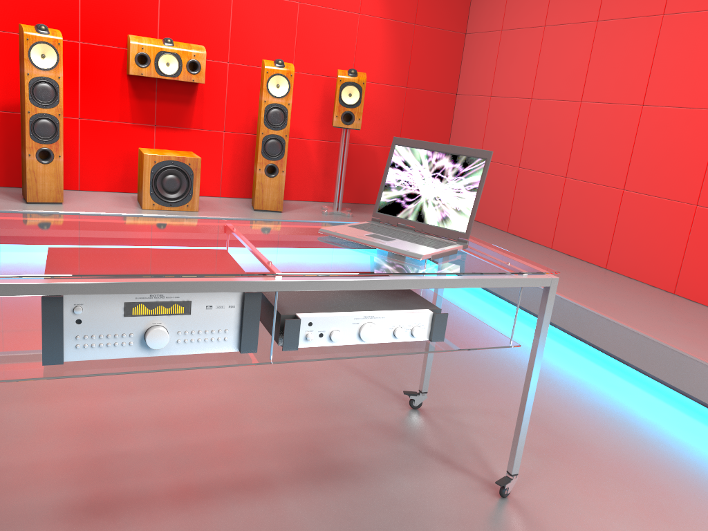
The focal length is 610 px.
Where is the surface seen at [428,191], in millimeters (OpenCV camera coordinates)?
(224, -222, 1846)

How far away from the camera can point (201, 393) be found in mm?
2196

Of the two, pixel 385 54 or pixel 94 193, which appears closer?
pixel 94 193

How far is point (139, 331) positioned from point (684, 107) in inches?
127

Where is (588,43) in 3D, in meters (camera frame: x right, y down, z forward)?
(1.52, -1.44, 3.98)

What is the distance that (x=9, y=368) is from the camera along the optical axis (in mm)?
1204

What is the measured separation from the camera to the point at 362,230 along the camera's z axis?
1.77 m

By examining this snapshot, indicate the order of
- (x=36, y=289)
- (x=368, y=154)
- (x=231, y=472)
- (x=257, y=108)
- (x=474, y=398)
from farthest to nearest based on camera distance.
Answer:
1. (x=368, y=154)
2. (x=257, y=108)
3. (x=474, y=398)
4. (x=231, y=472)
5. (x=36, y=289)

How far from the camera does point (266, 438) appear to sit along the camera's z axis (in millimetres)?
1957

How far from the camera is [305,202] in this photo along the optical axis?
498 cm

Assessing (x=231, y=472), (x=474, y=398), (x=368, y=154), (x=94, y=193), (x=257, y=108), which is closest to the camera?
(x=231, y=472)

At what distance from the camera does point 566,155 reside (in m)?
4.15

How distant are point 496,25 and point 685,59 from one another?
5.95 ft

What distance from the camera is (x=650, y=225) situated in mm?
3546

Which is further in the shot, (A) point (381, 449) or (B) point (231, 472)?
(A) point (381, 449)

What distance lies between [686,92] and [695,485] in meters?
2.25

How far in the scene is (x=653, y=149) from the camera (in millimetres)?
3529

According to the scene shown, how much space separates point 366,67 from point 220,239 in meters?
3.75

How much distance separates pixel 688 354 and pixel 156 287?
84.6 inches

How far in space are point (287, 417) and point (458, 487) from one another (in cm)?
62

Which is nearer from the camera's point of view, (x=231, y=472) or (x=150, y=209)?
(x=231, y=472)

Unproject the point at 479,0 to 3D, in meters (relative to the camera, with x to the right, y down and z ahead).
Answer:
(1.03, -2.18, 5.04)

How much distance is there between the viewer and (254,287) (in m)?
1.30
